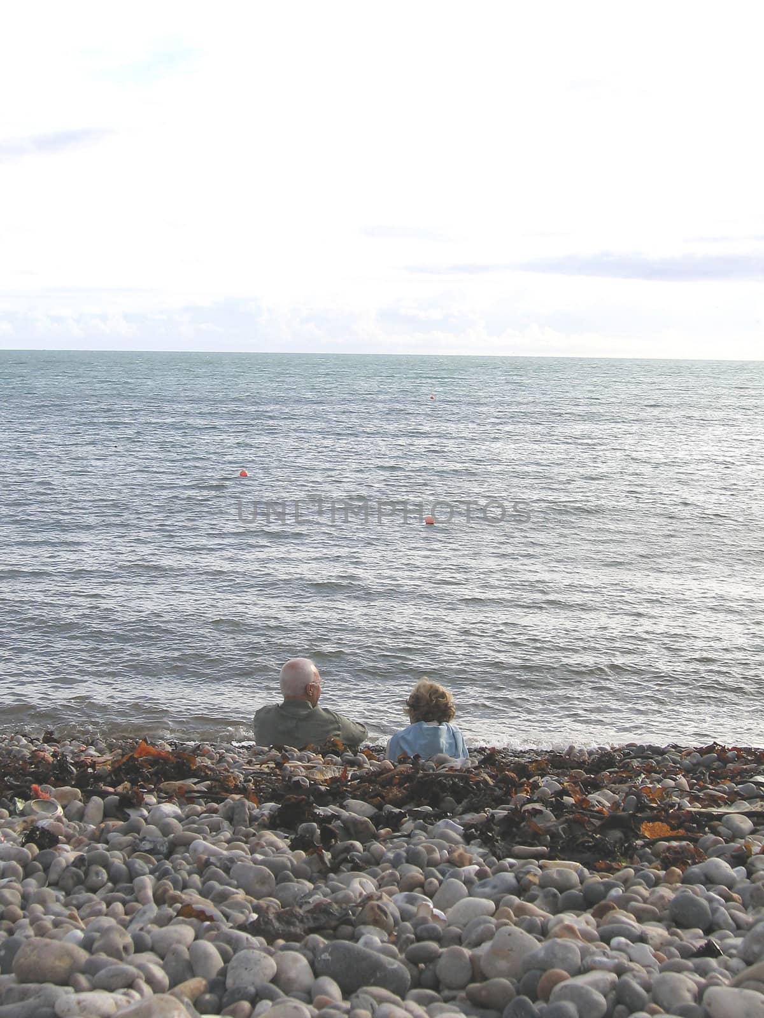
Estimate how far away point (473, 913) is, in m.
3.740
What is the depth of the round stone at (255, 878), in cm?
405.9
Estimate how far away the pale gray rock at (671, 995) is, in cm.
307.4
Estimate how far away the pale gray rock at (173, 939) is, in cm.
344.7
